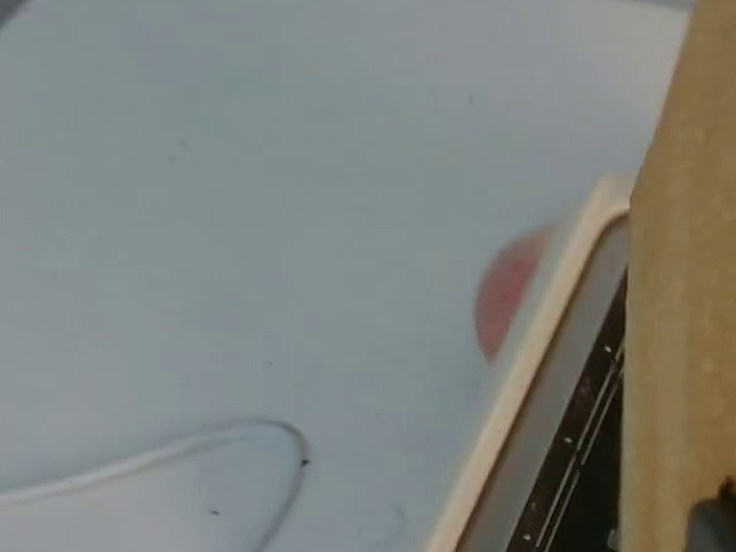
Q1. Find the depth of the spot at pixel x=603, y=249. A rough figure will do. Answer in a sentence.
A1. Along the camera's viewing axis, the spot at pixel x=603, y=249 is 34cm out.

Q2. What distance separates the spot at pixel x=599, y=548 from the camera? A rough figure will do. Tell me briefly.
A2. The spot at pixel x=599, y=548 sits 29cm from the camera.

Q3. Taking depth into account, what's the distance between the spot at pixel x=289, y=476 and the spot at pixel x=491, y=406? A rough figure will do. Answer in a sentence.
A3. Measured point to point, the spot at pixel x=289, y=476 and the spot at pixel x=491, y=406 are 24cm apart.

